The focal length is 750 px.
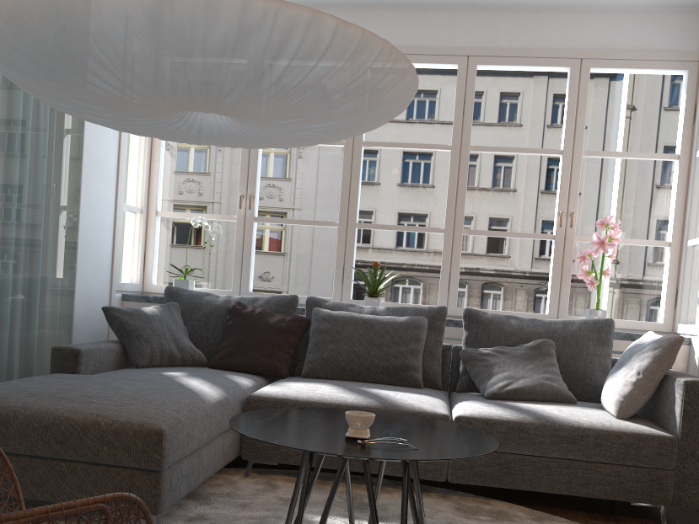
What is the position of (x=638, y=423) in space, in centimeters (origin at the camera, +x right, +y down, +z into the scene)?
(129, 72, 333)

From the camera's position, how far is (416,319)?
4135 mm

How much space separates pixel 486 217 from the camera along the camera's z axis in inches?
2305

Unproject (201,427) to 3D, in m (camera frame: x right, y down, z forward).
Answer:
(-0.57, 0.64, 2.81)

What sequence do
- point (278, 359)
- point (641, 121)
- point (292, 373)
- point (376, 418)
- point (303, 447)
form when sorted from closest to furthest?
point (303, 447), point (376, 418), point (278, 359), point (292, 373), point (641, 121)

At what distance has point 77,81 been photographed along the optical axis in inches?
89.8

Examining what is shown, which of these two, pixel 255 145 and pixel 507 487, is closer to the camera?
pixel 255 145

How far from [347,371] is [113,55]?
230 centimetres

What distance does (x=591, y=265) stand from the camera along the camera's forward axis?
5514cm

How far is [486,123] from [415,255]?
11.4 meters

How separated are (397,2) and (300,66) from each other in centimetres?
304

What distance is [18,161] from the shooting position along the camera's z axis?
354 centimetres

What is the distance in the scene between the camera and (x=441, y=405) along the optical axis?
3471 mm

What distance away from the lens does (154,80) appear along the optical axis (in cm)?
220

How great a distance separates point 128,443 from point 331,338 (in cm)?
177

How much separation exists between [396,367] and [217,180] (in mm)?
61558

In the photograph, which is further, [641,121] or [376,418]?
[641,121]

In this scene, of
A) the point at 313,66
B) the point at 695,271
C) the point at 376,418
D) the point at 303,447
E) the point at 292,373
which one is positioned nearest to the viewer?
the point at 303,447

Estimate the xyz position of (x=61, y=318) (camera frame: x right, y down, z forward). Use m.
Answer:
(-1.57, 0.31, 3.99)

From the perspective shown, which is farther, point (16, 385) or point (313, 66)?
point (16, 385)

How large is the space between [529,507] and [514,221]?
55.8 meters

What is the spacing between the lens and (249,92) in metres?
2.25

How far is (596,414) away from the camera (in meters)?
3.46
